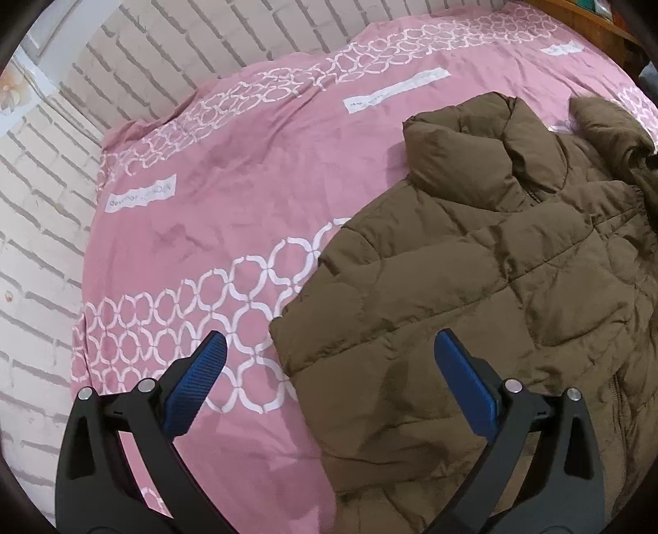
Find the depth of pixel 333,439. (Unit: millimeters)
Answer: 142 millimeters
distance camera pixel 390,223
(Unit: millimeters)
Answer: 234 millimeters
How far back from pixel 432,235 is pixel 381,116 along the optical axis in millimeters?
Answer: 147 millimeters
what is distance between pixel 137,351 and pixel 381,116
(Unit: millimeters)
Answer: 588 millimeters
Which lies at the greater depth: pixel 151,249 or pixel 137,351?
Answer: pixel 151,249
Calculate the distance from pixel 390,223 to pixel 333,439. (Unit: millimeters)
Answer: 190 millimeters
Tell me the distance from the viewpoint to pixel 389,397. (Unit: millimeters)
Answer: 145 millimeters
